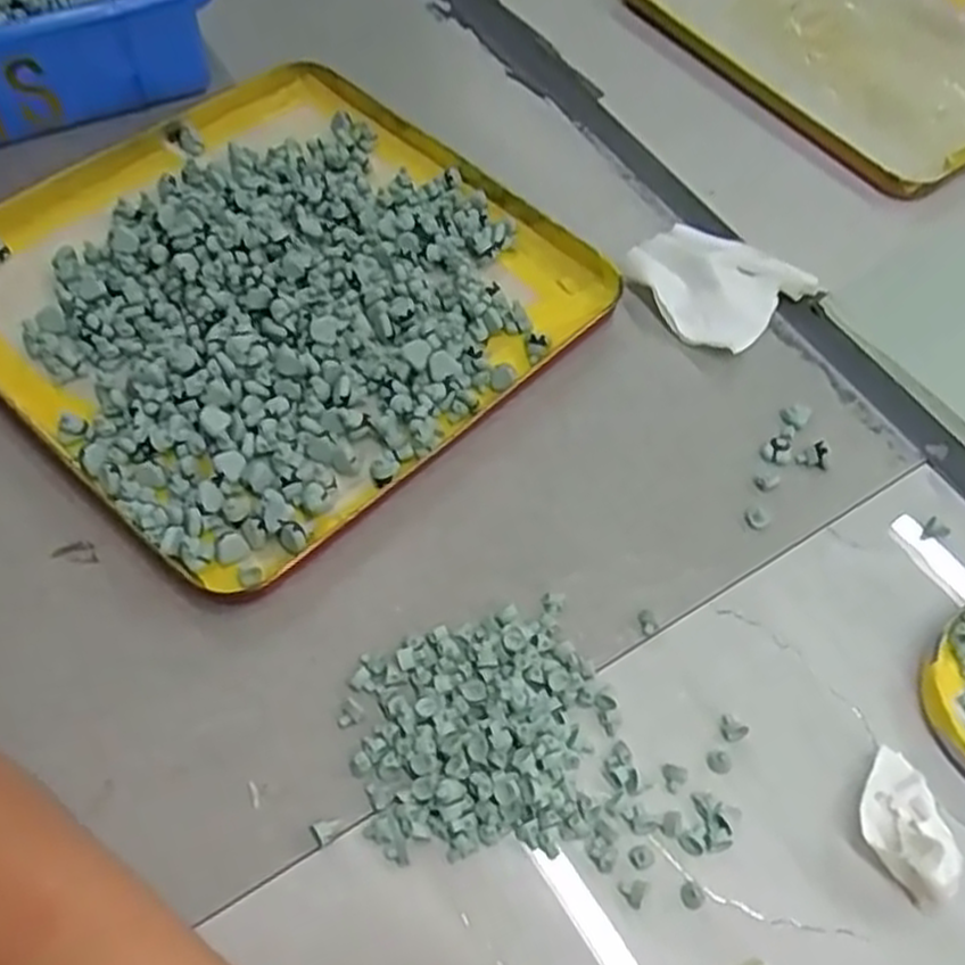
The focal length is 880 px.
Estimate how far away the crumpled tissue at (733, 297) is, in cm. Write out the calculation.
Edge pixels: (622, 263), (819, 290)
True span ≈ 9.7 cm
Apparent span = sqrt((819 - 622)^2 + (290 - 263)^2) = 199 px
Distance = focal length * true span / apparent span = 880 * 9.7 / 199 = 42.9 cm
